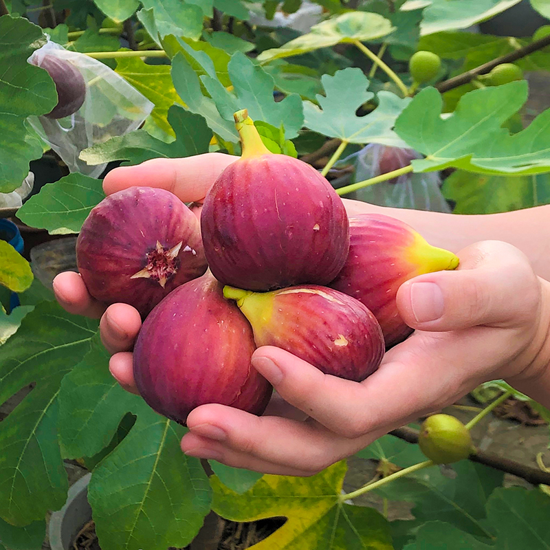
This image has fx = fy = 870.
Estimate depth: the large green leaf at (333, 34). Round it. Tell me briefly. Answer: 24 in, roughly.
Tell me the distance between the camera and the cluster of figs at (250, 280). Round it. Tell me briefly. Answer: Roughly 13 in from the viewpoint.
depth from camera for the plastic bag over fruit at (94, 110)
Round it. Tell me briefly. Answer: About 21 in from the camera.
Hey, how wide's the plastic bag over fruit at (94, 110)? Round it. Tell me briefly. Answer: About 3 in across.
